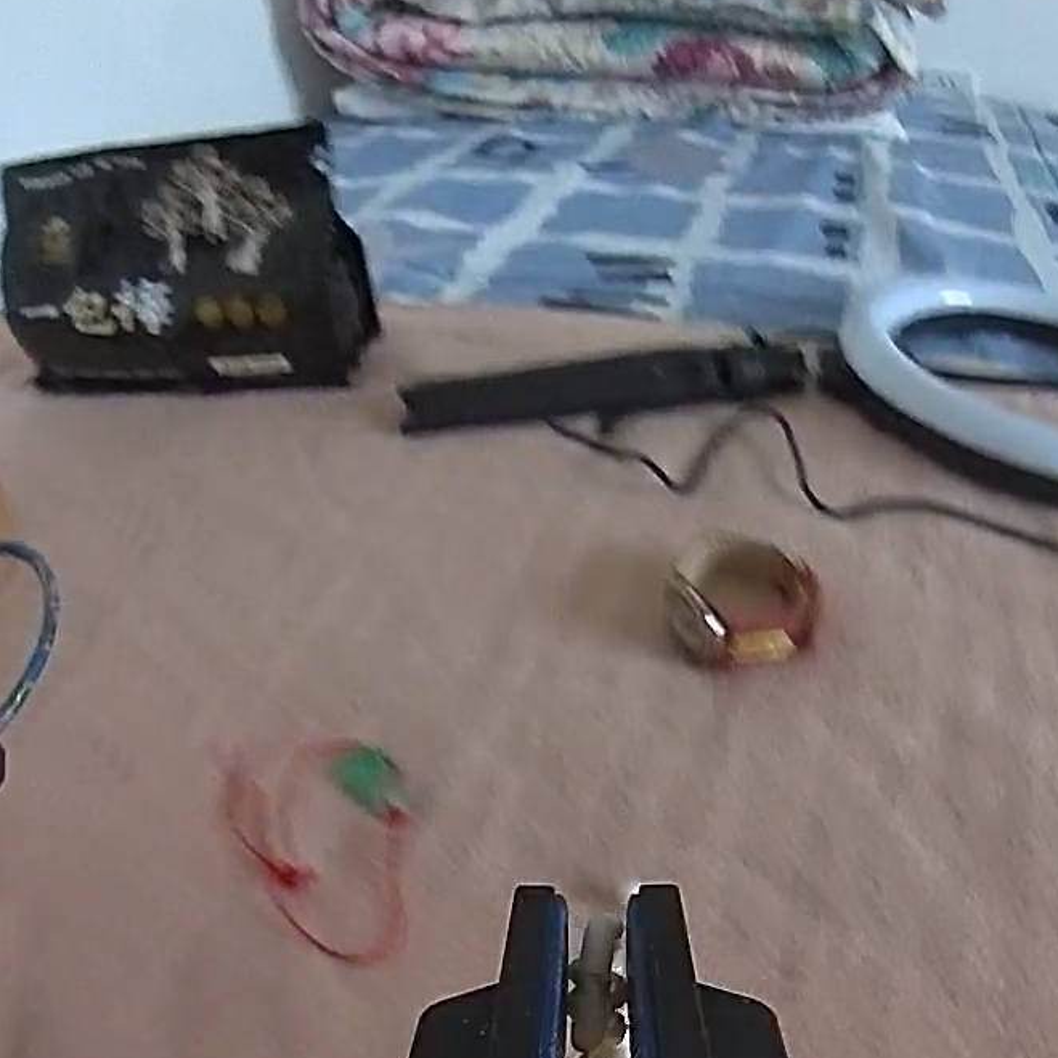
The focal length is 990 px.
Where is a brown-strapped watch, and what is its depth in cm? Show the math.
Location: (716, 573)
Edges: (667, 600), (819, 600)
Span in pixels = 819 − 667 = 152 px
Actual span ≈ 5.7 cm
Distance from the camera = focal length × actual span ÷ span in pixels = 990 × 5.7 ÷ 152 = 37.1 cm
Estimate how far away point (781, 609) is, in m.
0.371
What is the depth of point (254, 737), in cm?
33.8
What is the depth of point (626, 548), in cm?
41.0
